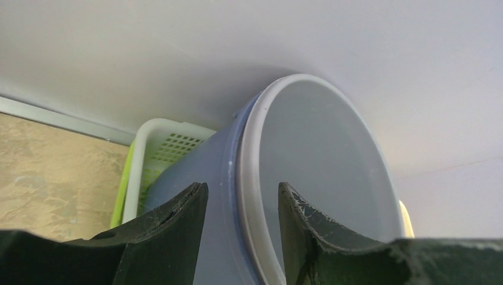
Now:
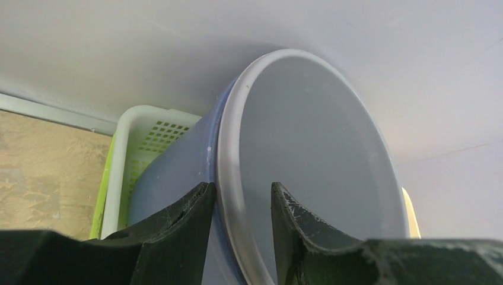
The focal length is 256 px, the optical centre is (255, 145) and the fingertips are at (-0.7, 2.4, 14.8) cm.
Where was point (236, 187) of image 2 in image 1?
[256, 197]
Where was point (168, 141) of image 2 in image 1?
[179, 151]
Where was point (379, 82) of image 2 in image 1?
[379, 104]
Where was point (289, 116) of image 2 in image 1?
[296, 133]
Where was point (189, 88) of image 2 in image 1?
[203, 104]
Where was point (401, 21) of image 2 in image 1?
[400, 54]
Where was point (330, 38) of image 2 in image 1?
[336, 64]
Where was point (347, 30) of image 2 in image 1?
[351, 59]
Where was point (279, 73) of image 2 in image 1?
[292, 95]
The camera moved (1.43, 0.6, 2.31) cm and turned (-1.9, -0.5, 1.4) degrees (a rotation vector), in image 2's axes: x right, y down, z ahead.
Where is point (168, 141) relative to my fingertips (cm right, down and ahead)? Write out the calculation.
In image 1: (179, 151)
Lens distortion: small
Without the rotation = (179, 151) rotated by (1.9, 0.5, -1.4) degrees = (182, 144)
Disparity in x = 182 - 168 = 14 px
Pixels from centre = 182 - 255 = -73 px
Depth = (focal length × move right - pixels from centre × move ahead) / disparity = (256 × 1.43 - (-73) × 2.31) / 14 = (366.08 - (-168.63)) / 14 = 534.71 / 14 = 38.2 cm
Right of the camera = (x - centre x) × depth / focal length = (168 - 255) × 38.2 / 256 = -13.0 cm
Down from the camera = (y - centre y) × depth / focal length = (141 - 145) × 38.2 / 256 = -0.6 cm
From the fingertips = (right, down, depth) - fingertips = (-13.0, -0.6, 38.2) - (-0.7, 2.4, 14.8) = (-12.3, -3.0, 23.4) cm
Between the fingers? no
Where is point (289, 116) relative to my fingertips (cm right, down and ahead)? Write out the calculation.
In image 1: (296, 133)
Lens distortion: small
Without the rotation = (296, 133) rotated by (1.9, 0.5, -1.4) degrees = (298, 123)
Disparity in x = 298 - 289 = 9 px, too small to triangulate
Depth ≈ 27.6 cm
Right of the camera = (x - centre x) × depth / focal length = (289 - 255) × 27.6 / 256 = 3.7 cm
Down from the camera = (y - centre y) × depth / focal length = (116 - 145) × 27.6 / 256 = -3.1 cm
From the fingertips = (right, down, depth) - fingertips = (3.7, -3.1, 27.6) - (-0.7, 2.4, 14.8) = (4.4, -5.5, 12.8) cm
Between the fingers? no
